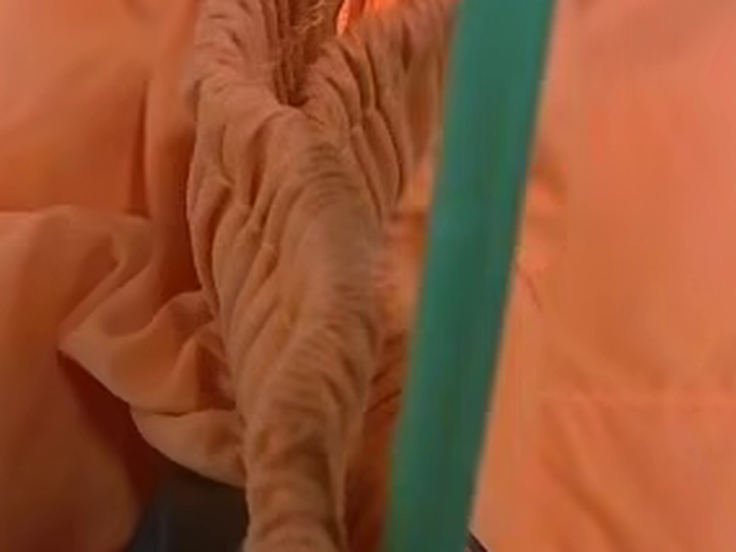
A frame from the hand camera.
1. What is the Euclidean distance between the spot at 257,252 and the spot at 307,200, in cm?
0.5 cm
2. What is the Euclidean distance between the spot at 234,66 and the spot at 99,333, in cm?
2.3 cm
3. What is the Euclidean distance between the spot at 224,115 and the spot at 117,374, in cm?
2.1 cm
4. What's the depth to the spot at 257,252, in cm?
6.8 cm
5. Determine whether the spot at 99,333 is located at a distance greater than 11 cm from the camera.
no
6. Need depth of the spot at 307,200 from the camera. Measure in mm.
66 mm
